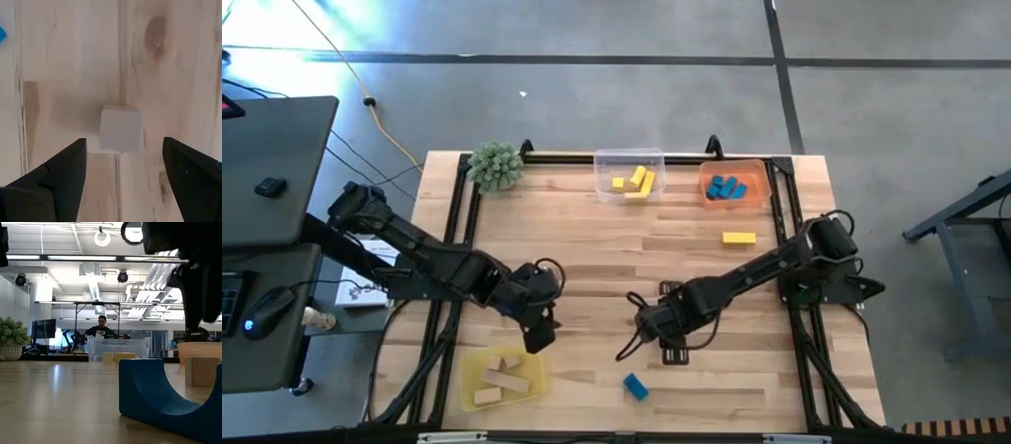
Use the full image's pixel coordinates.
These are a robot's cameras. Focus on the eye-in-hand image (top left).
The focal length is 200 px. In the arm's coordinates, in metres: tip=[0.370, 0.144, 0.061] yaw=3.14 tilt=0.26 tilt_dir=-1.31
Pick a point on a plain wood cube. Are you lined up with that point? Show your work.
Plain wood cube: pixel (120, 128)
Going straight down, the gripper lands at: (126, 131)
Gap right in the image ≈ -0.004 m
Gap up in the image ≈ 0.002 m
Image right, in the arm's axes = (cos(yaw), sin(yaw)) = (cos(3.14), sin(3.14)) = (-1.000, 0.002)
Image up, in the arm's axes = (-sin(yaw), cos(yaw)) = (-0.002, -1.000)
Move = gap right × image right + gap up × image up = -0.004 × (-1.000, 0.002) + 0.002 × (-0.002, -1.000) = (0.004, -0.002) m
New position = tip + move = (0.370, 0.144) + (0.004, -0.002) = (0.374, 0.142) m
Distance to move = √(0.004² + (-0.002)²) = 0.004 m
Lined up (within 0.02 m)? 0.004 < 0.02, so yes
